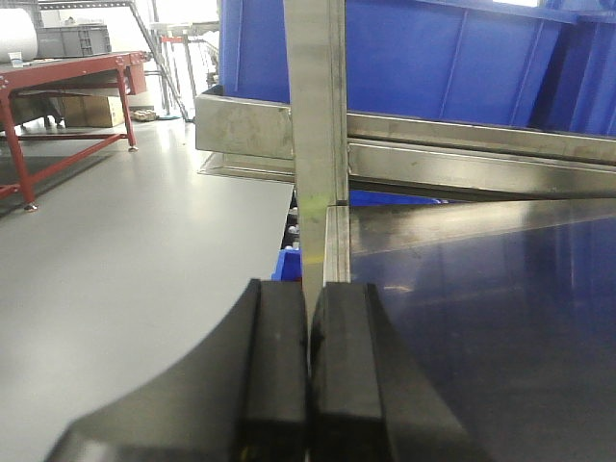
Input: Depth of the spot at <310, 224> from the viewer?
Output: Along the camera's viewing axis, the spot at <310, 224> is 59.4cm out.
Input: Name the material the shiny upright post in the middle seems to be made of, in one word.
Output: Metal
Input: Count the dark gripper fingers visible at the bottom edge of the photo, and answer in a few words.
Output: Two fingers
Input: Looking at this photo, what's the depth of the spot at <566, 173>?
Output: The spot at <566, 173> appears at a camera distance of 57.2cm.
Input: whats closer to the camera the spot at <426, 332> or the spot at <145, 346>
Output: In the depth comparison of the spot at <426, 332> and the spot at <145, 346>, the closer one is the spot at <426, 332>.
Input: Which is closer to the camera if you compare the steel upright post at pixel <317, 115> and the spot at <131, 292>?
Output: Comparing how far the steel upright post at pixel <317, 115> and the spot at <131, 292> are from the camera, the nearer is the steel upright post at pixel <317, 115>.
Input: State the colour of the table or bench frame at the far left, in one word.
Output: Red
